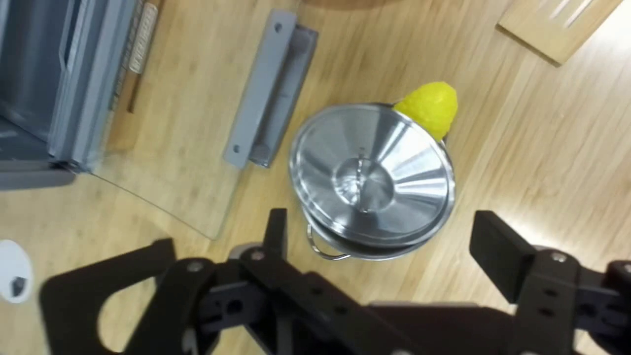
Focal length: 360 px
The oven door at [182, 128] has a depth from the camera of 42 centimetres.
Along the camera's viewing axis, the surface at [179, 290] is 10 centimetres out.
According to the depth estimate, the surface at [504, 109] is 29 centimetres from the camera.
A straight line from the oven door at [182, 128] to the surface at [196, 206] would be 9 centimetres long.
